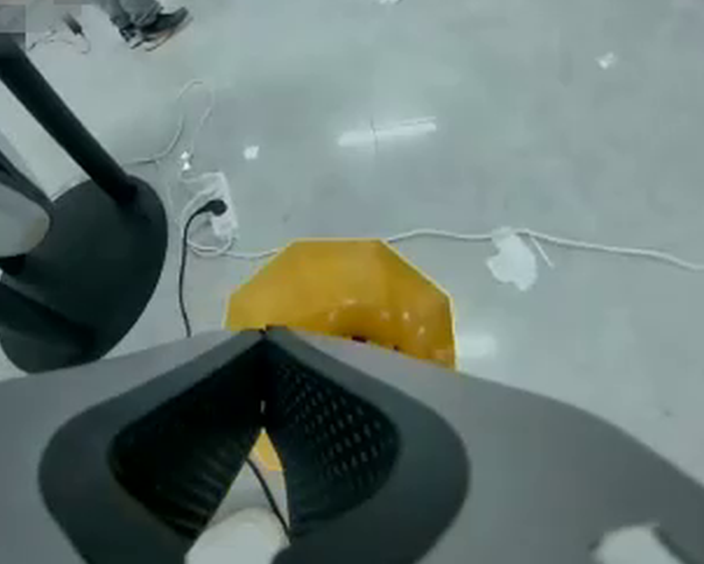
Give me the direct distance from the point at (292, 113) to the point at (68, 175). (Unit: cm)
approximately 76.1 centimetres
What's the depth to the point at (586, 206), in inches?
approximately 25.9 inches
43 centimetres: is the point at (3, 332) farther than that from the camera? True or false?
true
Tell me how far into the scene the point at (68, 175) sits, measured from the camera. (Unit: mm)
approximately 857 millimetres
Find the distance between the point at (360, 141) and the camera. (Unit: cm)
approximately 78.3 centimetres
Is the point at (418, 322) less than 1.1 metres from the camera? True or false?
true
